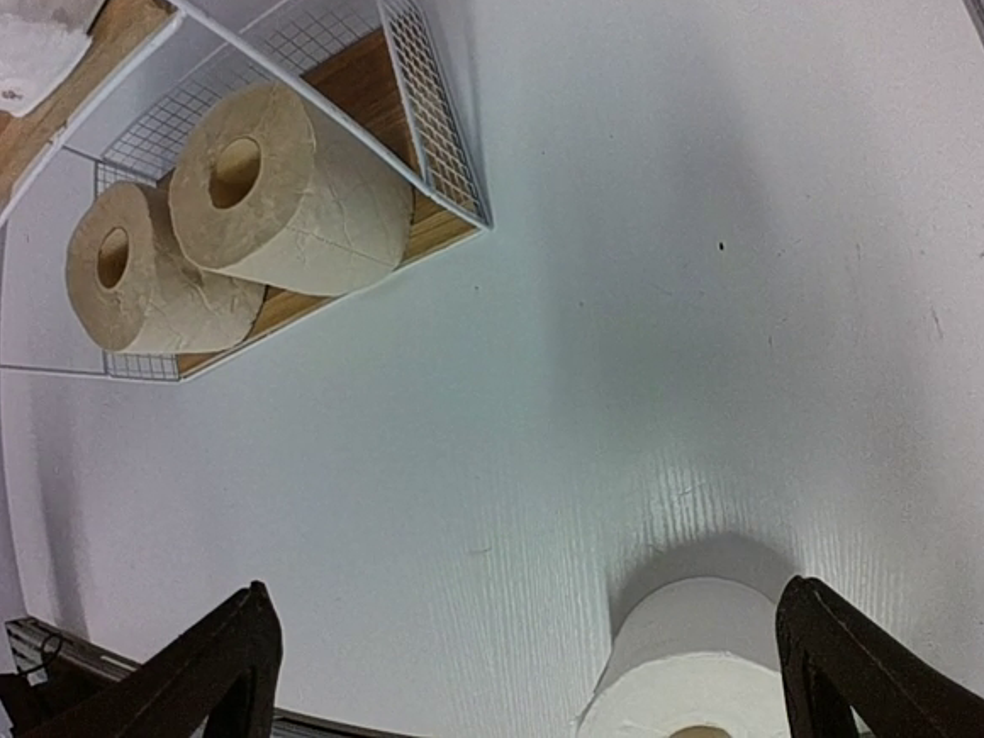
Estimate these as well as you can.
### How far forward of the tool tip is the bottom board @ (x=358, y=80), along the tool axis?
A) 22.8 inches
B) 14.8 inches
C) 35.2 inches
B

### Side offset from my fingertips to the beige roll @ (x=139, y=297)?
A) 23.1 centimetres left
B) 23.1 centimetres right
A

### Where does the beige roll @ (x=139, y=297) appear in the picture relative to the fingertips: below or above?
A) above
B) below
A

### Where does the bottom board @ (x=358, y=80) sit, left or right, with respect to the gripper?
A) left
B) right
A

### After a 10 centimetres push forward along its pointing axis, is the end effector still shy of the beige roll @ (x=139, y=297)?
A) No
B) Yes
B

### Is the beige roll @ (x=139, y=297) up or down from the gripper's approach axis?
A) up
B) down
B

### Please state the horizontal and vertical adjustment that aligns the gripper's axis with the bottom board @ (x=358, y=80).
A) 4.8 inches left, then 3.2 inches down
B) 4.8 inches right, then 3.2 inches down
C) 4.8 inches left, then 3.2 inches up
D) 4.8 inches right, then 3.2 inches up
C

